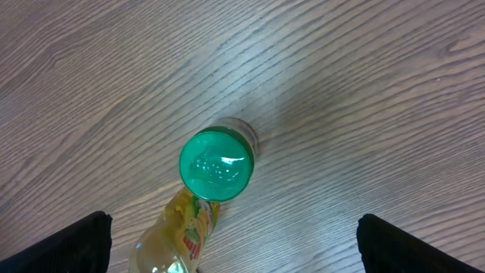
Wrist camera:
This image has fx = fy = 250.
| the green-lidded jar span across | 6.3 cm |
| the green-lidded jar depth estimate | 20.9 cm |
